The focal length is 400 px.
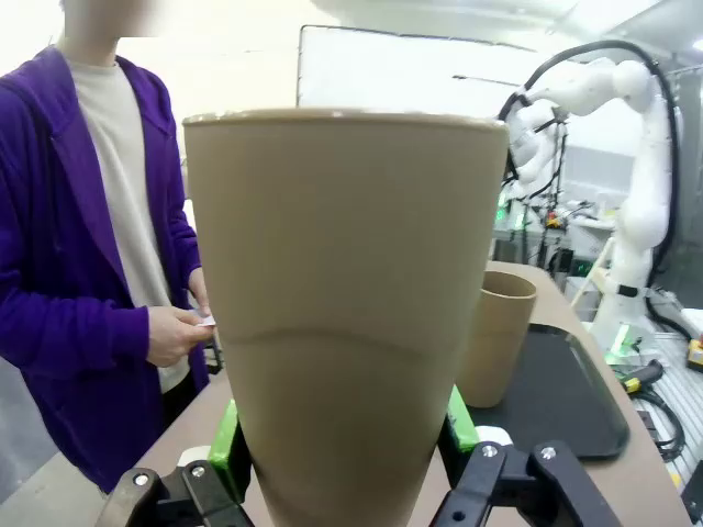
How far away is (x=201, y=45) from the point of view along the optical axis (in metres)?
3.513

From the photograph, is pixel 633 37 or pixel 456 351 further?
pixel 633 37

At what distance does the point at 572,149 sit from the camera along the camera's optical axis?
2095mm

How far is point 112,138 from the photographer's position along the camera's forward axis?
1.584ft

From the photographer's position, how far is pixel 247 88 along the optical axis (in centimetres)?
373.0

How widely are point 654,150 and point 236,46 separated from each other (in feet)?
12.984

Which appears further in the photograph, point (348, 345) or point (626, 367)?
point (626, 367)

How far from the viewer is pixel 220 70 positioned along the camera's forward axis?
3638mm

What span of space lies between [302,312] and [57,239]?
505mm

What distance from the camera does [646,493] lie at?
0.291 metres

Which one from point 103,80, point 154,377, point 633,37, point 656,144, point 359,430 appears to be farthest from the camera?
point 633,37

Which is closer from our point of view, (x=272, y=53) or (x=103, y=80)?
(x=103, y=80)

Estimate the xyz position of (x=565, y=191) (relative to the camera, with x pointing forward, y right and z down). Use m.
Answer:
(2.215, 1.391, -0.510)

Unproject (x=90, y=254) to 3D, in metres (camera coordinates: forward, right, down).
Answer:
(0.463, -0.342, -0.025)

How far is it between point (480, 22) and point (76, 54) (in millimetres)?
3959

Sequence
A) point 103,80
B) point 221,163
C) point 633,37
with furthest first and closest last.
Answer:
point 633,37
point 103,80
point 221,163

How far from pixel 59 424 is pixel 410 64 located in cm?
362.0

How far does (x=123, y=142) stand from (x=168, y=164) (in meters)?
0.110

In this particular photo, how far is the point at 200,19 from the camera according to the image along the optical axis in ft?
11.132

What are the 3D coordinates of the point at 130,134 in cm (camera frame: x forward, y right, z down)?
(51.6, -32.2, -20.8)

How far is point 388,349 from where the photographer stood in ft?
0.246

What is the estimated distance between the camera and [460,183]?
2.49 inches

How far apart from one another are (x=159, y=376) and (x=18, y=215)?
35.1 centimetres
